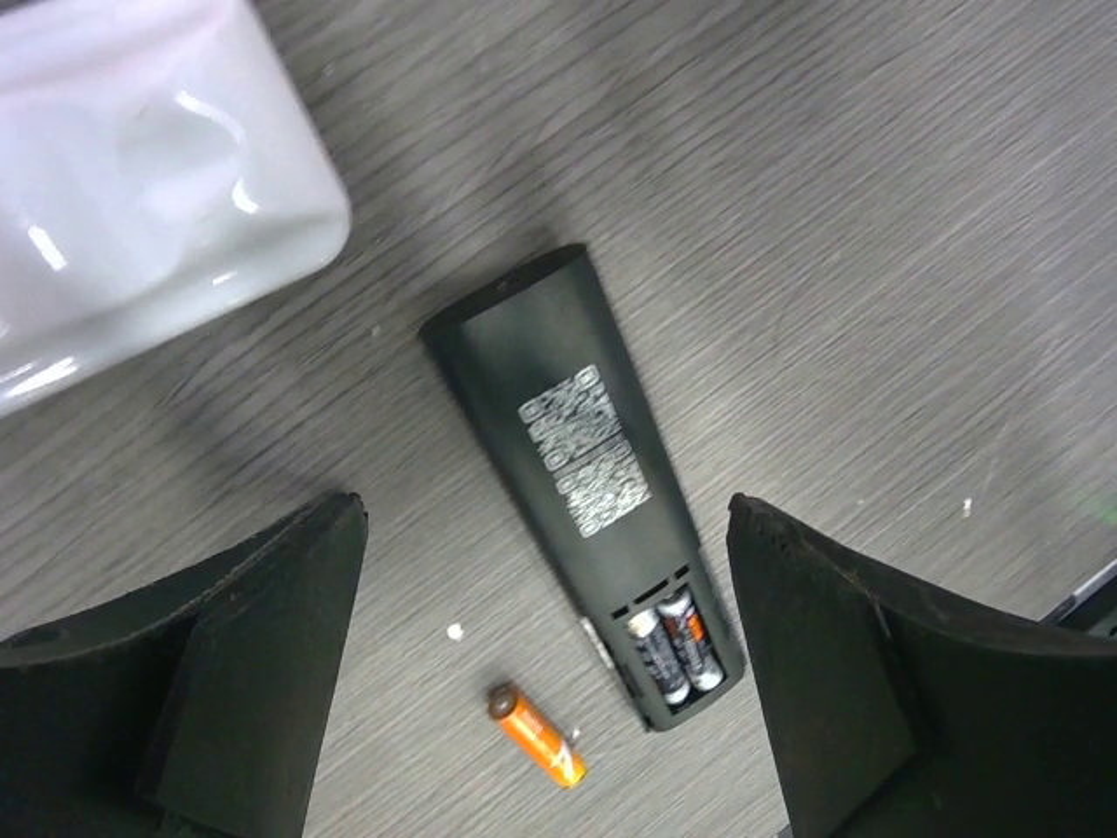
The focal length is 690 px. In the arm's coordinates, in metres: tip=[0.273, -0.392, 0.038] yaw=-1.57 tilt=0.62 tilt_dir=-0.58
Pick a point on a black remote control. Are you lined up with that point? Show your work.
Black remote control: pixel (555, 435)
Spot straight below the gripper: (532, 491)
Offset right in the picture ≈ 0.006 m
Offset up in the picture ≈ 0.013 m
Picture right, in the arm's axes = (cos(yaw), sin(yaw)) = (cos(-1.57), sin(-1.57)) = (0.001, -1.000)
Picture up, in the arm's axes = (-sin(yaw), cos(yaw)) = (1.000, 0.001)
Move = offset right · picture right + offset up · picture up = 0.006 · (0.001, -1.000) + 0.013 · (1.000, 0.001) = (0.013, -0.006) m
New position = tip + move = (0.273, -0.392) + (0.013, -0.006) = (0.286, -0.398) m
Distance to move = √(0.013² + (-0.006)²) = 0.014 m
Lined up (within 0.02 m)? 0.014 < 0.02, so yes
